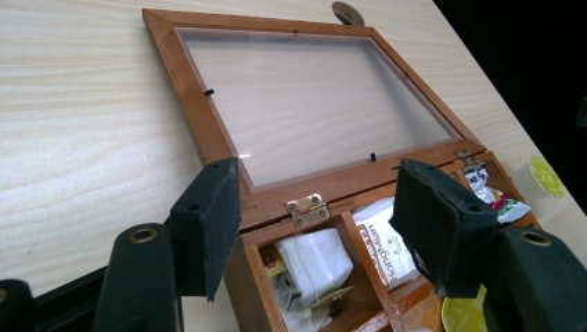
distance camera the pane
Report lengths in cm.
The image puts the pane at a depth of 28.5 cm.

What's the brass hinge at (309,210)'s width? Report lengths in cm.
The brass hinge at (309,210) measures 1.4 cm across.

